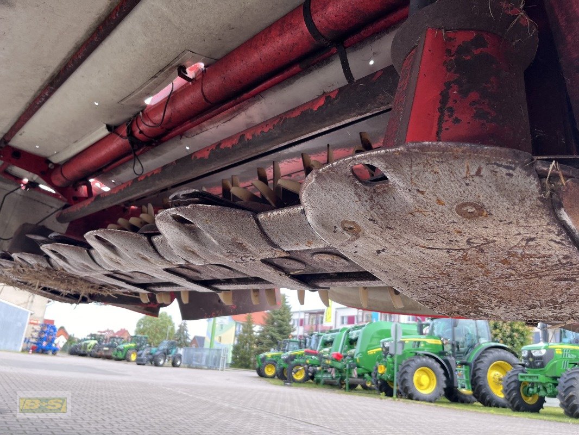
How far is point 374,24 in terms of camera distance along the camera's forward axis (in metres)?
1.78

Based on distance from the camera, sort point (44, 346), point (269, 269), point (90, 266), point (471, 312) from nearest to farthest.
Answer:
point (471, 312) → point (269, 269) → point (90, 266) → point (44, 346)

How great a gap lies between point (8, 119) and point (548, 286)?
3.25m

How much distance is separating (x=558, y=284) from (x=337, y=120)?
1153 mm

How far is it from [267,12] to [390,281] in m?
1.31

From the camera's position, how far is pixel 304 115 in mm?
2082

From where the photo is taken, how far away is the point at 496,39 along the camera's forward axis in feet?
4.13

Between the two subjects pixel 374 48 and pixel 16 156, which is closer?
pixel 374 48

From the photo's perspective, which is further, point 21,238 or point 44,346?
point 44,346

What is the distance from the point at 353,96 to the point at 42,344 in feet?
95.3

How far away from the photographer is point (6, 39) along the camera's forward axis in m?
2.11

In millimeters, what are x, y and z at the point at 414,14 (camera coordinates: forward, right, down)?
(1357, 385, -624)

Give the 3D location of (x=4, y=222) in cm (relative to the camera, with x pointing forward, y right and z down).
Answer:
(407, -264, 4)

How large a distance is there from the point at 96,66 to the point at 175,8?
0.64 meters

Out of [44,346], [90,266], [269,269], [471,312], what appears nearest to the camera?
[471,312]

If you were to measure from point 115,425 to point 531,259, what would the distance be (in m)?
4.37

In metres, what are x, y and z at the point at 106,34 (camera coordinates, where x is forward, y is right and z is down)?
(2.04, -0.85, -0.85)

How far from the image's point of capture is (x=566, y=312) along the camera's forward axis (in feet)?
4.30

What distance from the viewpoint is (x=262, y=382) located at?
14812mm

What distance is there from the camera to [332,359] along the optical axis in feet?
46.8

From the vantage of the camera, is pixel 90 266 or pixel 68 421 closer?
pixel 90 266

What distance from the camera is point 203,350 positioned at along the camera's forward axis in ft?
83.9

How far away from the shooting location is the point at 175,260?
216 cm
